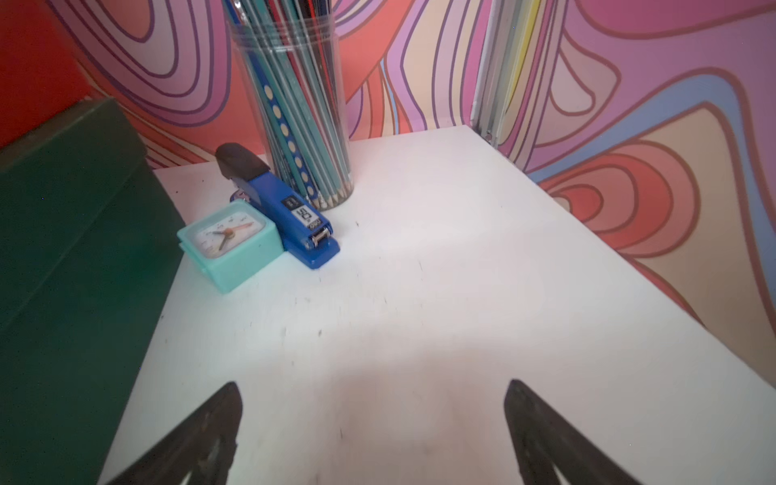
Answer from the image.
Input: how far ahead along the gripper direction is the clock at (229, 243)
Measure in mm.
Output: around 128 millimeters
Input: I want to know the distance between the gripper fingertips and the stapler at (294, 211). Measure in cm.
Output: around 15.9 centimeters
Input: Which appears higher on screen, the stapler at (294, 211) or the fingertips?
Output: the stapler at (294, 211)
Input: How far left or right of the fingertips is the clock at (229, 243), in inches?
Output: left: 4.6 inches
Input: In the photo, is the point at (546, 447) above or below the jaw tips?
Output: below
